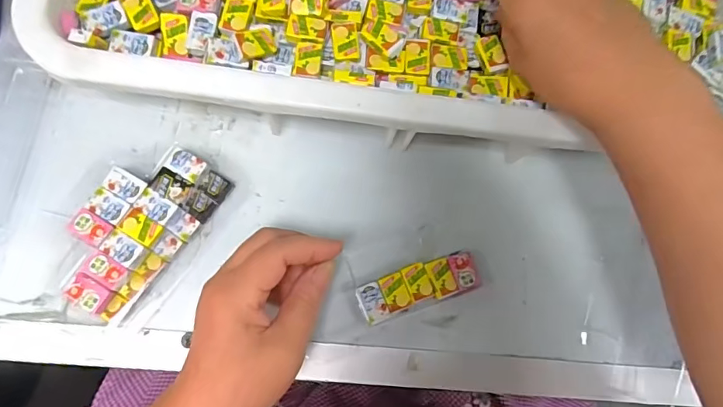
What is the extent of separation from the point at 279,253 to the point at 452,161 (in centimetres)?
15.0

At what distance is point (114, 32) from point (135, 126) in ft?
0.233

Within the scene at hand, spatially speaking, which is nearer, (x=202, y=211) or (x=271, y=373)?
(x=271, y=373)

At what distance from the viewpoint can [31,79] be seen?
33.8cm

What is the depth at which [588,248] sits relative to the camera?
13.46 inches

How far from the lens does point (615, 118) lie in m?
0.253

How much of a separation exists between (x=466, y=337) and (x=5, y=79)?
37.7 cm

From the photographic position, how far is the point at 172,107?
1.121 feet

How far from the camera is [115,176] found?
308mm

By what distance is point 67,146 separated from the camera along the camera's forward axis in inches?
12.93

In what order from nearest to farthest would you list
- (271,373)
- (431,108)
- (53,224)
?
(271,373) < (431,108) < (53,224)

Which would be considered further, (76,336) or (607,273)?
(607,273)

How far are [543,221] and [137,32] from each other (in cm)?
30.6

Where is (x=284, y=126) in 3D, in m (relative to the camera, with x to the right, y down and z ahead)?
(-0.058, -0.058, 0.345)

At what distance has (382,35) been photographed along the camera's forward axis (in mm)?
301

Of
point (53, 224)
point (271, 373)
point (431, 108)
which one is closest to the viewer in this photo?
point (271, 373)

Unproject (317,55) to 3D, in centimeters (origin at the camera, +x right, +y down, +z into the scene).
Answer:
(-2.8, -9.4, 29.4)

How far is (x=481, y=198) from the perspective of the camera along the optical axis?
1.125 ft

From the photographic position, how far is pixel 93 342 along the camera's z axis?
0.300 meters

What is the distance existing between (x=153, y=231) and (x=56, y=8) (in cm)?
14.6

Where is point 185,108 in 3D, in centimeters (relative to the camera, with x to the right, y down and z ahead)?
(-13.0, -7.0, 34.2)

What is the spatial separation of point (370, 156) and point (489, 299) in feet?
0.438
